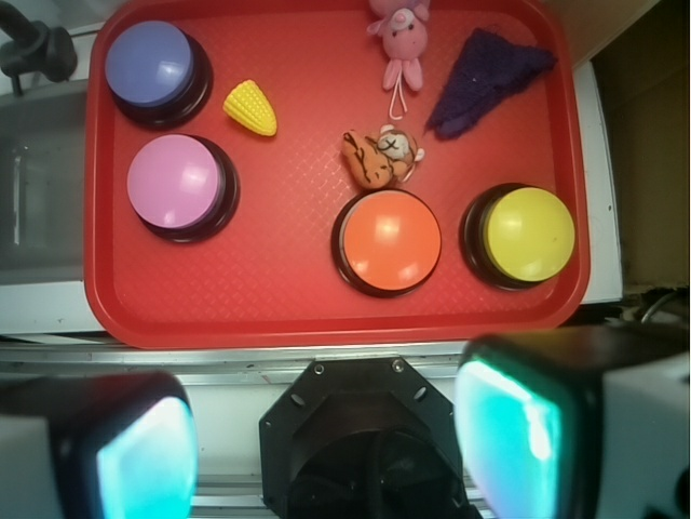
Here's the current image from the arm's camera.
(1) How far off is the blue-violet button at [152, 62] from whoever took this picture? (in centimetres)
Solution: Approx. 25.6 centimetres
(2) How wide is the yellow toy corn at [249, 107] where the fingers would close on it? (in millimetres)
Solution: Approx. 29 millimetres
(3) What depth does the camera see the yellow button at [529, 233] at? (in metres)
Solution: Approx. 0.256 metres
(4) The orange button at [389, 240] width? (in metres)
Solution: Approx. 0.071 metres
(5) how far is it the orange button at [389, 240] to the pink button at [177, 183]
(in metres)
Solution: Approx. 0.157 metres
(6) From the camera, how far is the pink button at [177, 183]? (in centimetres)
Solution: Approx. 25.1 centimetres
